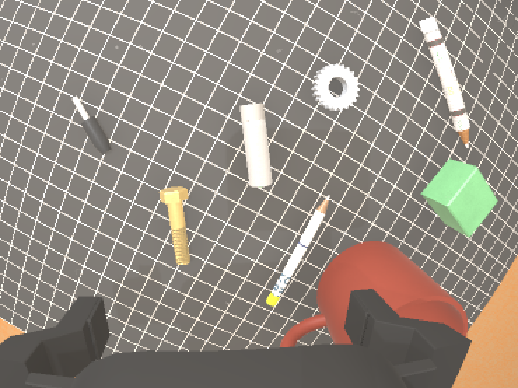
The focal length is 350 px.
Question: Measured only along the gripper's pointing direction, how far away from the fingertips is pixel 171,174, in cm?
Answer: 9.4

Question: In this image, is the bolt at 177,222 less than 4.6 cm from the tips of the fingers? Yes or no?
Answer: No

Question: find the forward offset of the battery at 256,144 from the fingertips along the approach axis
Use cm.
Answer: 7.8

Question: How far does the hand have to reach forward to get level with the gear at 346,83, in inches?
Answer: 3.3

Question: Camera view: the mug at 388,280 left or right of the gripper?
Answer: right

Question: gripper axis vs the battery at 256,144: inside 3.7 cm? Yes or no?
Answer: No

